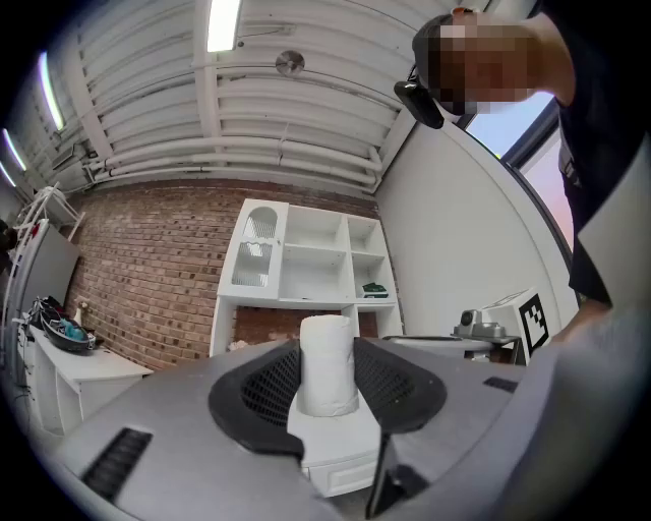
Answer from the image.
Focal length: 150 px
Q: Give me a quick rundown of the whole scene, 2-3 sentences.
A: It's an indoor room with a white ceiling, exposed pipes and strip lights, seen through a fisheye lens. A white shelving unit stands against a brick wall, with a white counter holding a dark basket of items on the left. In front, black gripper fingers are on either side of a white roll, and a person in dark clothing with a blurred face leans in from the right by a window.
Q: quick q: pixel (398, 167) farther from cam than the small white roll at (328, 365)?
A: Yes
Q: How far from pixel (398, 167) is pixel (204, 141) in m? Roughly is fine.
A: 2.0 m
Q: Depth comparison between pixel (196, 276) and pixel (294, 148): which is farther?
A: Pixel (294, 148)
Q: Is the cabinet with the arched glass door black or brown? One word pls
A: White
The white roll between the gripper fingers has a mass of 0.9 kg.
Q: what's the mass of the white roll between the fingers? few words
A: 0.9 kg
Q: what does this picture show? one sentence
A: A fisheye wrist-camera view of a gripper at a white roll, with a white shelving unit against a brick wall behind it and a person leaning in at the right.
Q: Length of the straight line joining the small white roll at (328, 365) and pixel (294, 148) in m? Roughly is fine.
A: 1.6 m
